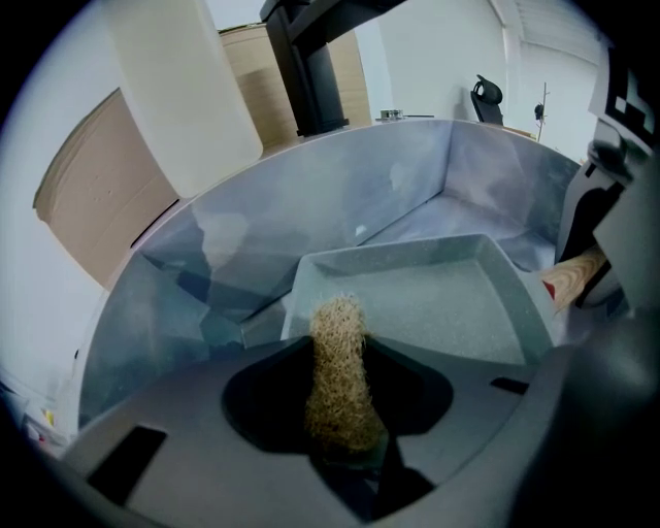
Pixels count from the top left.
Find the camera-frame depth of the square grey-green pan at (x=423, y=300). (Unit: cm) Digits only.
13.2
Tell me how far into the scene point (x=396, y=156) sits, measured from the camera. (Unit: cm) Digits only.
14.8
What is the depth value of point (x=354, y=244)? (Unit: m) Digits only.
0.195
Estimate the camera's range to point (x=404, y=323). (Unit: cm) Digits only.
12.3
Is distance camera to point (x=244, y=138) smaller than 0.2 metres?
Yes
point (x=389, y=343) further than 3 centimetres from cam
Yes
